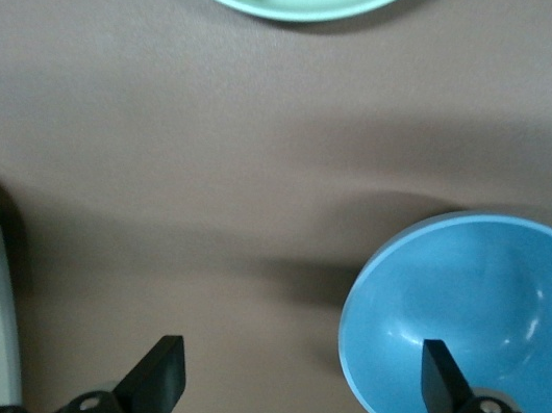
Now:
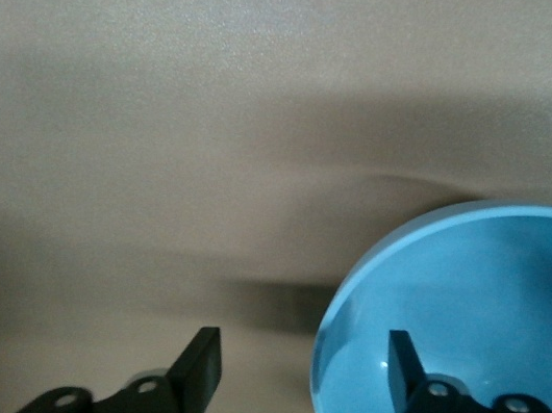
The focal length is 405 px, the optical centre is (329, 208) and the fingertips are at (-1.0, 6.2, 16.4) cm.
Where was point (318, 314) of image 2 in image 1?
[341, 294]
